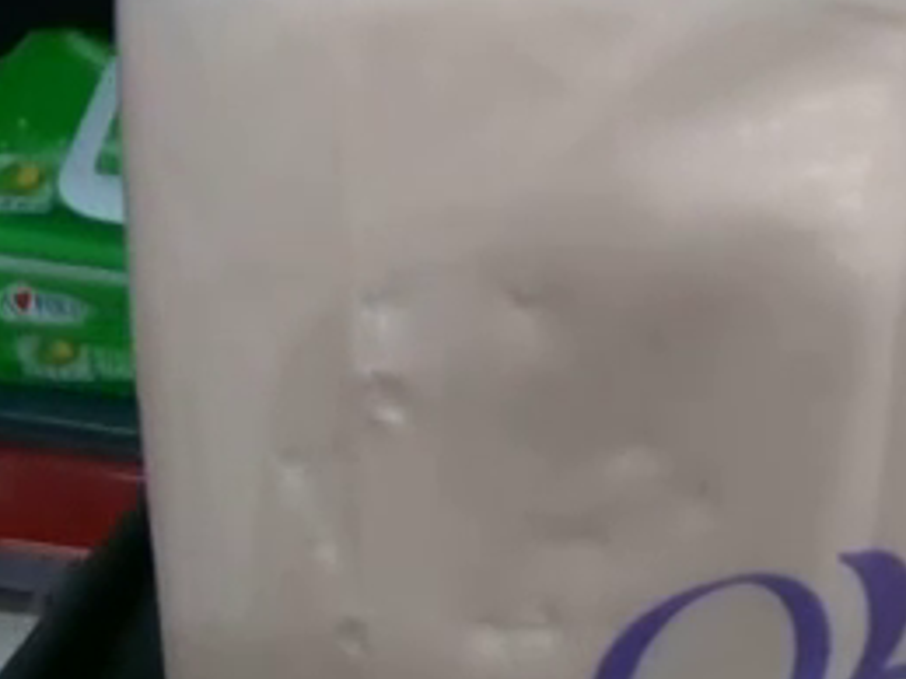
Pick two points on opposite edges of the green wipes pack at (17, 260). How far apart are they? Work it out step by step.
Real size ≈ 11.2 cm
Edges: (17, 47), (17, 383)
Apparent size = 383 − 47 = 336 px
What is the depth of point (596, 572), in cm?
6.5
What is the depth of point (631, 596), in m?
0.066
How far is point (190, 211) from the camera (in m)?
0.062
